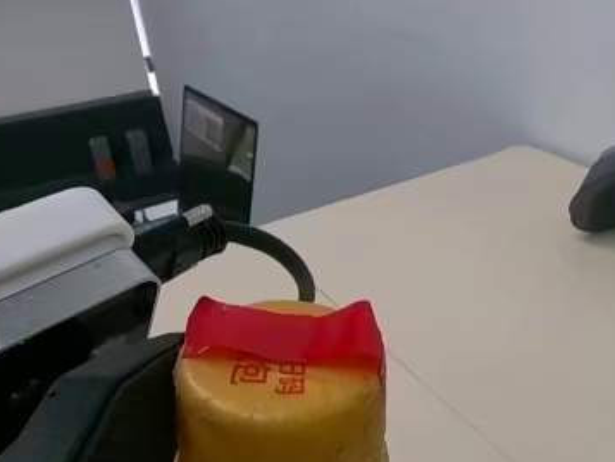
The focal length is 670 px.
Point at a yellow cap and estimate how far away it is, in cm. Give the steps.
Location: (281, 461)
Endpoints: (179, 450), (384, 456)
Apparent span = sqrt((384 - 179)^2 + (456 - 450)^2) = 205 px
Actual span ≈ 2.9 cm
Depth = focal length * actual span / apparent span = 670 * 2.9 / 205 = 9.5 cm
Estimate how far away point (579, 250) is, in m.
0.621
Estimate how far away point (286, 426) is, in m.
0.087
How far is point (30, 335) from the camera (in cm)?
11.6
